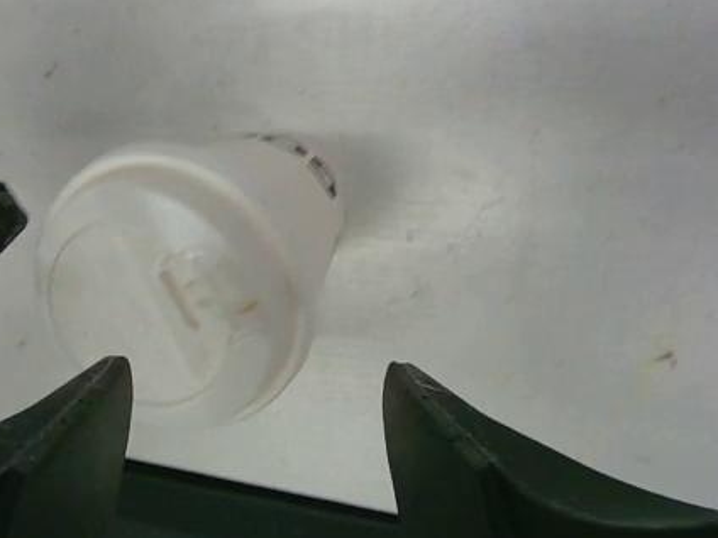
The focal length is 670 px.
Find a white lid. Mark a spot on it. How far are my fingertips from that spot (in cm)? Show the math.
Where the fingertips would meet: pixel (254, 372), depth: about 14.9 cm
White lid: pixel (166, 273), depth: about 18.4 cm
Forward = object depth - fingertip depth = 18.4 - 14.9 = 3.5 cm
Right of the fingertips: about -2.5 cm
Down from the fingertips: about -2.3 cm
Total distance = sqrt(forward^2 + right^2 + down^2) = sqrt(3.5^2 + (-2.5)^2 + (-2.3)^2) = 4.9 cm
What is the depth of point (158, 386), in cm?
20.2
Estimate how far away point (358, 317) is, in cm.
30.3
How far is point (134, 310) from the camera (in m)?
0.194
